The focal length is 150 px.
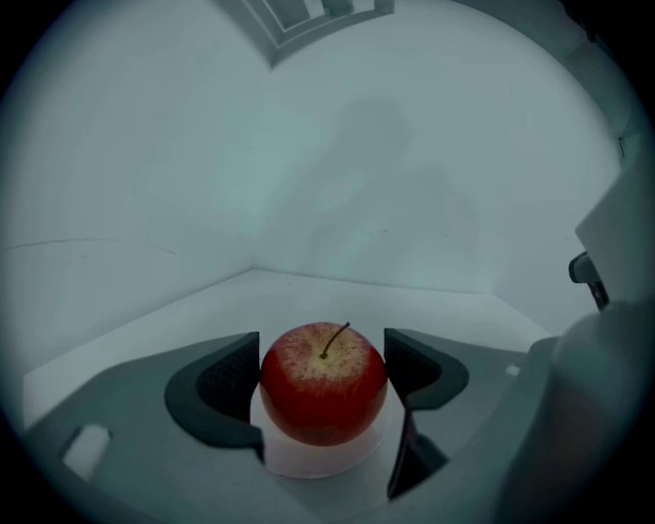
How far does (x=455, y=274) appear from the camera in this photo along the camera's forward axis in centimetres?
39.2

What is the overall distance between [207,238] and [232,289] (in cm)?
14.5

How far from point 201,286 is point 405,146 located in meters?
0.66

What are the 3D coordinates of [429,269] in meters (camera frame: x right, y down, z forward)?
(0.297, 0.022, 0.406)

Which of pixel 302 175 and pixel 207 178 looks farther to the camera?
pixel 302 175

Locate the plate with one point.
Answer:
[306,464]

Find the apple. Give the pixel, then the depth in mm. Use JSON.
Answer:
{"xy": [324, 383], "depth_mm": 62}

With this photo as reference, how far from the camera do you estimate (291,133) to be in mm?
393

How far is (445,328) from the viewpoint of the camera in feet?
0.76

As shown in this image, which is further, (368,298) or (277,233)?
(277,233)

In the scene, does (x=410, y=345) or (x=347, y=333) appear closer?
(x=410, y=345)

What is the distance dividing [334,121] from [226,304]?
1.822 feet

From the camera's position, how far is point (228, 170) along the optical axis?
348mm

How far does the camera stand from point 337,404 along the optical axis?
2.17 inches

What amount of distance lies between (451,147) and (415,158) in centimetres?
12.7

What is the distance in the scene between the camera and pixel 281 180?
43.1 cm

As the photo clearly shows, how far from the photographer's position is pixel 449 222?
36.8 centimetres

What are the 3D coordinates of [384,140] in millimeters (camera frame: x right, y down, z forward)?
(159, -341, 355)

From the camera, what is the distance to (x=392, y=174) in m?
0.37
